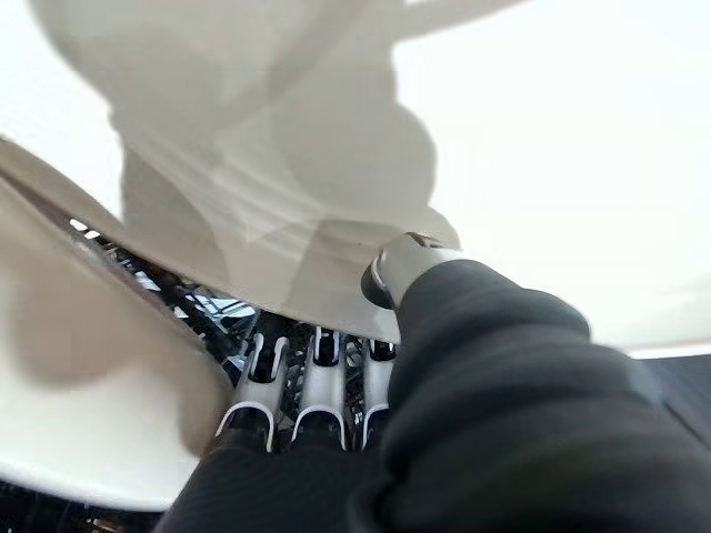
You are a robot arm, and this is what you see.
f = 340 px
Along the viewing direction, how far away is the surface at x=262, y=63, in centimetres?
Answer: 9.2 centimetres
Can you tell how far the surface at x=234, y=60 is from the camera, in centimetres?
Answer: 9.1 centimetres
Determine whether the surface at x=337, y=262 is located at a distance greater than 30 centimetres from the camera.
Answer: no
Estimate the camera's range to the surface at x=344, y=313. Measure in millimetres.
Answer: 121 millimetres
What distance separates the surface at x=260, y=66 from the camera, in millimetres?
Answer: 92 millimetres
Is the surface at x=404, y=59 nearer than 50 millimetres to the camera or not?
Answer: no
